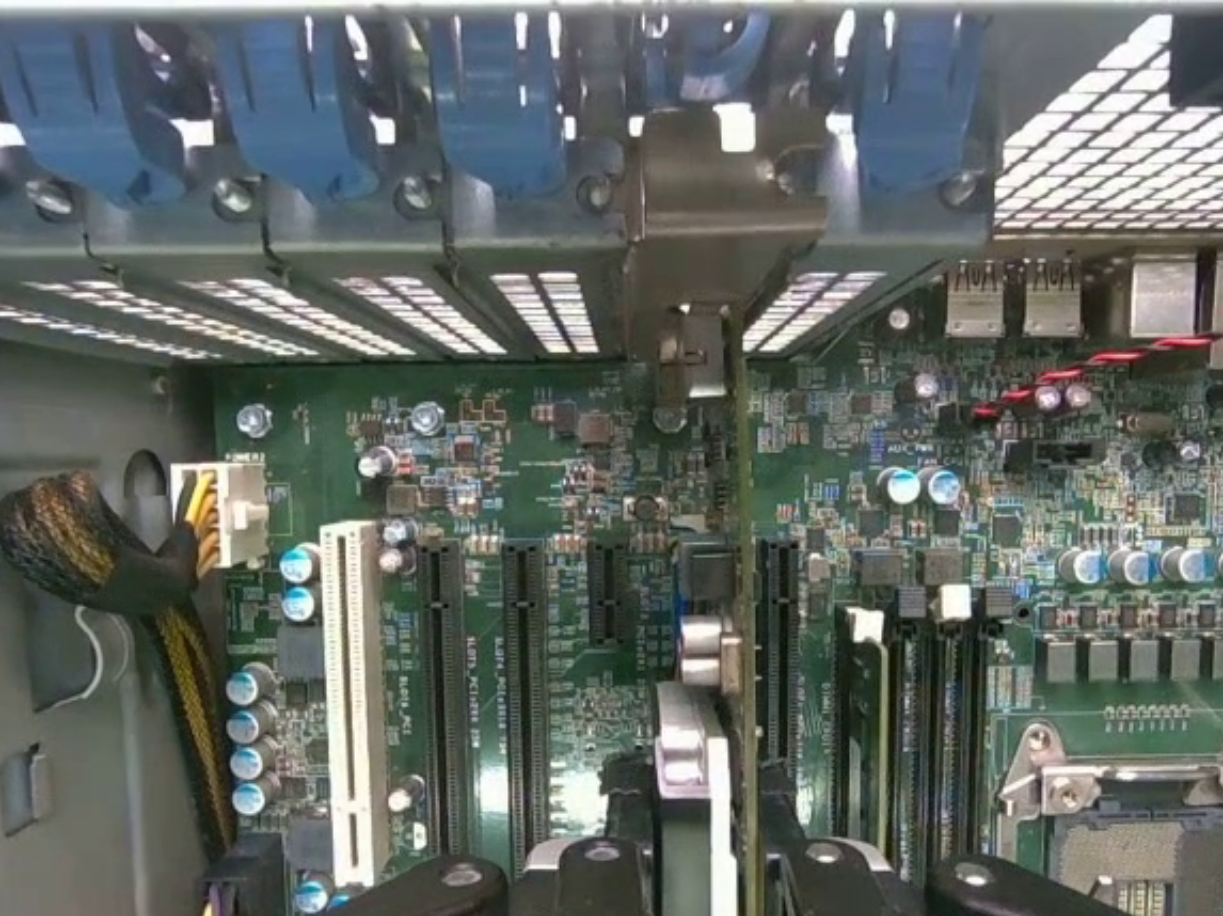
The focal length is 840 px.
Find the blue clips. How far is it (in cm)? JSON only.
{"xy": [494, 97], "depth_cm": 8.1}
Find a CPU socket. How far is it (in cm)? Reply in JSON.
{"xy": [1155, 823], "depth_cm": 21.2}
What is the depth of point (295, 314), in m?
0.136
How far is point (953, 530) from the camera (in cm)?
20.8
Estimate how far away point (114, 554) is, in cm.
14.0
